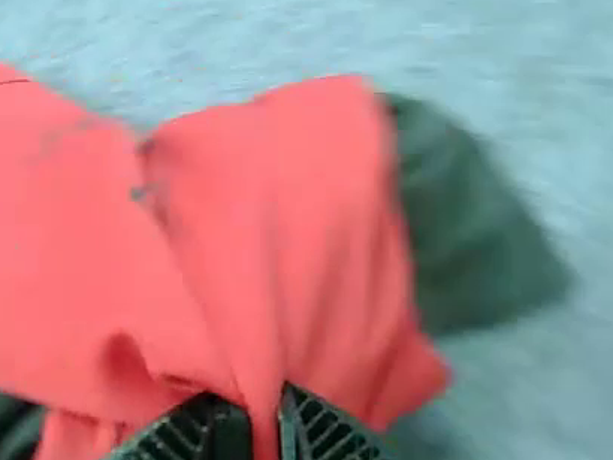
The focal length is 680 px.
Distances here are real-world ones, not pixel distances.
Prompt: I'd like to know the distance between the point at (233,353) and the point at (468,359).
Response: Approx. 0.14 metres

Prompt: Which is closest to the camera between the point at (235,436) and the point at (431,308)?
Response: The point at (235,436)

Prompt: Please tell me the depth of the point at (233,353) as seen from the camera.
Response: Approx. 0.14 metres

Prompt: How far apart, point to point, are the point at (561,8) and the point at (536,326)?
Response: Approx. 0.12 metres

Prompt: Depth estimate for the point at (536,326), please.
Response: Approx. 0.25 metres

